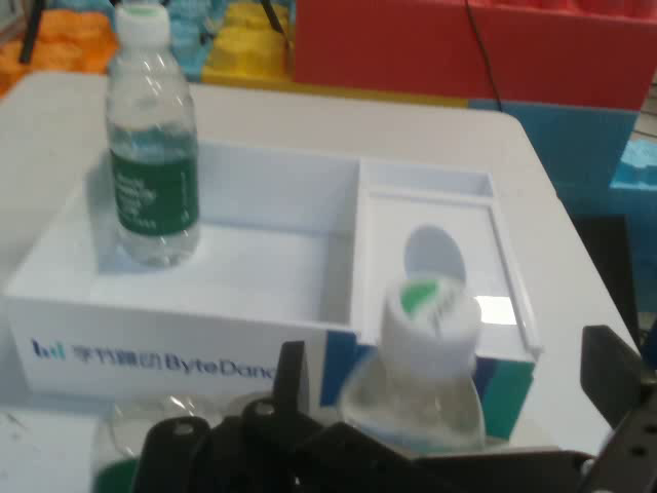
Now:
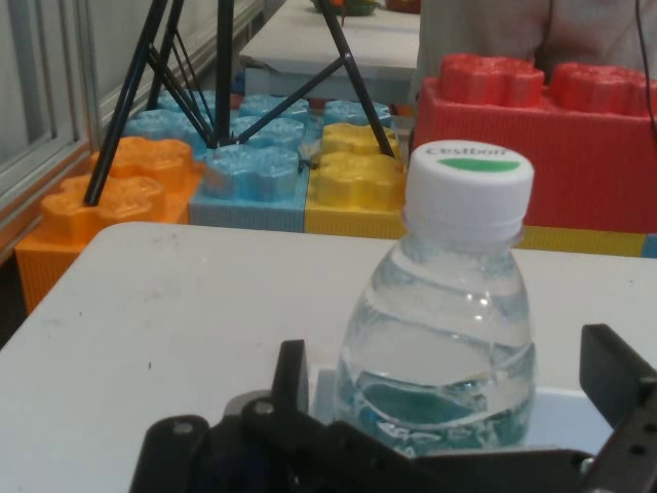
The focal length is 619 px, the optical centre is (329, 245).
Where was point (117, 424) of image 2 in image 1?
[31, 180]
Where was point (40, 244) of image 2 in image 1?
out of view
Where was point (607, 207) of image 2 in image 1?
[437, 76]
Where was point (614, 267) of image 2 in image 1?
[386, 110]
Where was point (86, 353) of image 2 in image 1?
[14, 147]
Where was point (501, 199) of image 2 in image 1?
[152, 33]
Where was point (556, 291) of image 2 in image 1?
[337, 123]
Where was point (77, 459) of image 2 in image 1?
[7, 194]
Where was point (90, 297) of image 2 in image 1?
[17, 117]
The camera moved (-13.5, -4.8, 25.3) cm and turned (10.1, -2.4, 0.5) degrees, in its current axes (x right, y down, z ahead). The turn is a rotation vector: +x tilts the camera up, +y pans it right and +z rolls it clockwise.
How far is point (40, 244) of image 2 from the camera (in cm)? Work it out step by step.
In image 1: out of view, so can't triangulate
Depth by eye: about 67.6 cm
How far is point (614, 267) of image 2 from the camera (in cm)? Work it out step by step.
In image 1: (386, 110)
Lens distortion: small
With the camera's turn undone = (386, 110) rotated by (-10.1, 2.4, -0.5) degrees = (410, 220)
Disparity in x = 410 - 614 = -204 px
Pixels from centre = 410 - 329 = 81 px
Depth = (focal length * move right - pixels from centre * move ahead) / disparity = (619 * (-13.5) - 81 * 25.3) / (-204) = (-8356.5 - 2049.3) / (-204) = -10405.8 / (-204) = 51.0 cm
